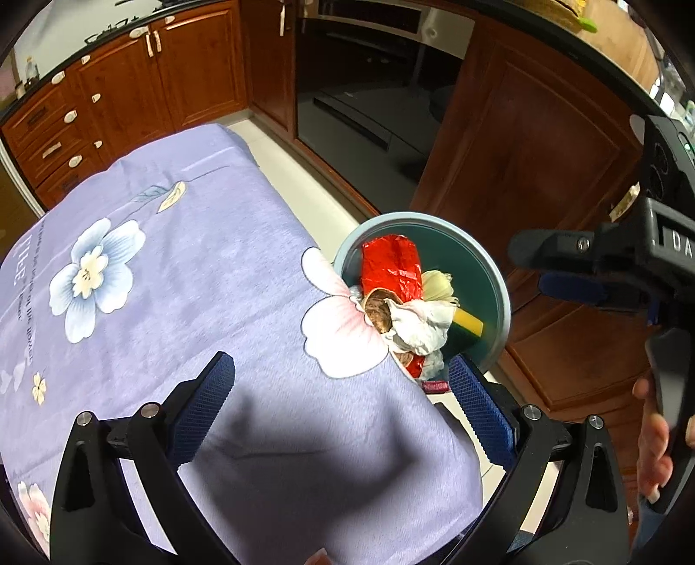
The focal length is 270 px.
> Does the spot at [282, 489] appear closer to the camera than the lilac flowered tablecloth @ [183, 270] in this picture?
yes
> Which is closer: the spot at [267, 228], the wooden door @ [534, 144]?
the spot at [267, 228]
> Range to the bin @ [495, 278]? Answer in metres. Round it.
0.31 m
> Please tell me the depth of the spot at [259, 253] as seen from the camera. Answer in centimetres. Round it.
23 cm
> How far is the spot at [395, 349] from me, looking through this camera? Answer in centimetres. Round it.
32 cm
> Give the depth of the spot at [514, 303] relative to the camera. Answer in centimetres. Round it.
49 cm
